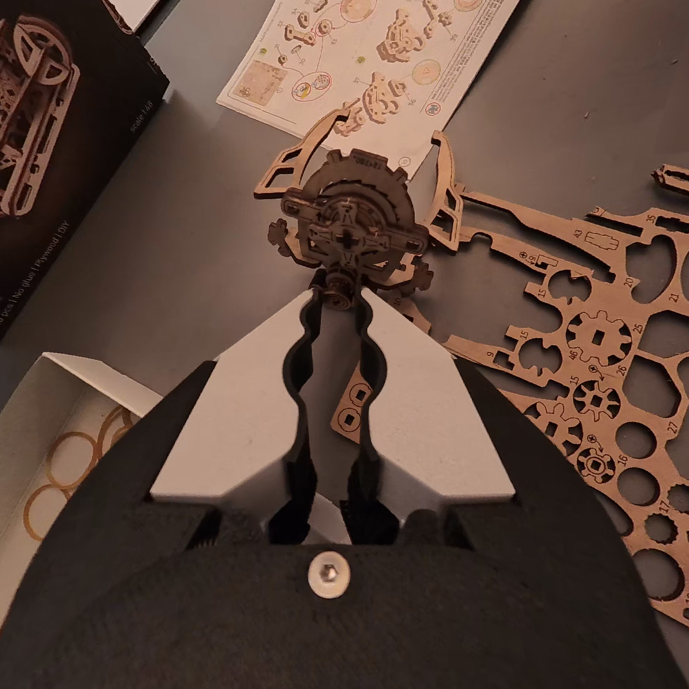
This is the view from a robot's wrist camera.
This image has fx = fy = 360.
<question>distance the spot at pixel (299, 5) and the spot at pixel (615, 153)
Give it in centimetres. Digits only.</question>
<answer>20.2</answer>
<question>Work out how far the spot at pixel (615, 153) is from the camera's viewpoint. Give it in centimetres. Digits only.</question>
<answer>16.3</answer>
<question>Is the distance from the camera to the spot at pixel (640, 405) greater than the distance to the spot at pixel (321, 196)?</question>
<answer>yep</answer>
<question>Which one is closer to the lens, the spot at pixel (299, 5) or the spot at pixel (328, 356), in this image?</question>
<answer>spot at pixel (328, 356)</answer>
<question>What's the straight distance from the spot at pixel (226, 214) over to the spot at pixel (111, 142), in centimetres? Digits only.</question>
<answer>9.2</answer>
